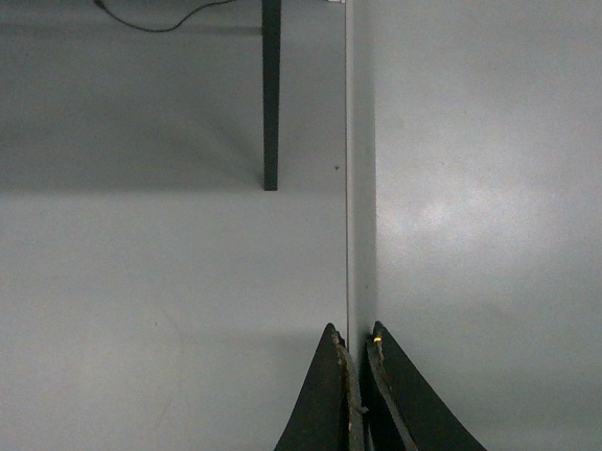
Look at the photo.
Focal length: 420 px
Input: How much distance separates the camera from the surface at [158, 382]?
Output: ~89.1 cm
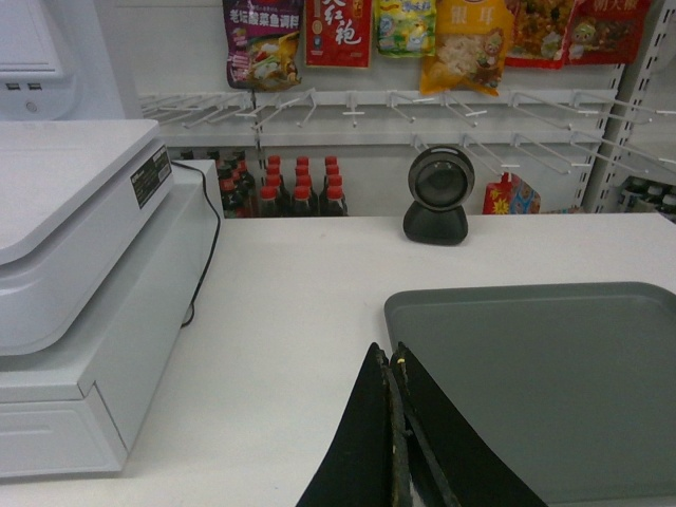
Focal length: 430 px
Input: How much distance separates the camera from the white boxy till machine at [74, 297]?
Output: ~28.0 cm
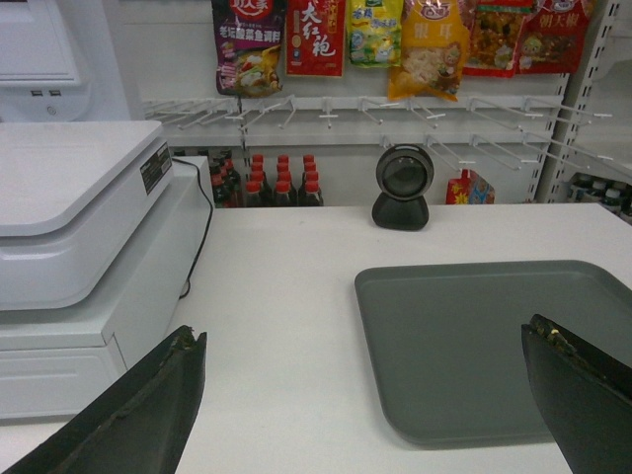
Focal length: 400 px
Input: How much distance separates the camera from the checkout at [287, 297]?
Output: ~50.9 cm
